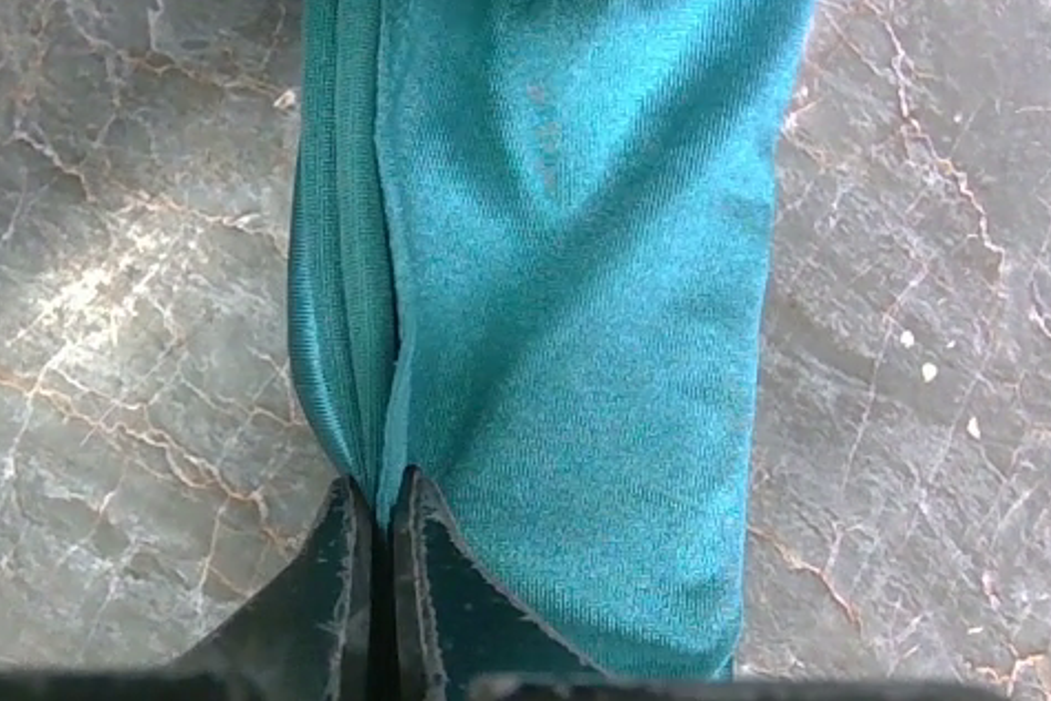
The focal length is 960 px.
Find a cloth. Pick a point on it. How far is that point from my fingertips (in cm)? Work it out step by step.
Where the fingertips would meet: pixel (387, 498), depth ≈ 15.0 cm
Cloth: pixel (543, 100), depth ≈ 15.5 cm
Ahead = object depth - fingertip depth = 15.5 - 15.0 = 0.5 cm
Right of the fingertips ≈ 2.5 cm
Down from the fingertips ≈ -6.4 cm
Total distance = √(ahead² + right² + down²) = √(0.5² + 2.5² + (-6.4)²) = 6.9 cm
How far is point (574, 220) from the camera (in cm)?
15.7
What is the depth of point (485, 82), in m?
0.154
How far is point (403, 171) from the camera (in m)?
0.151
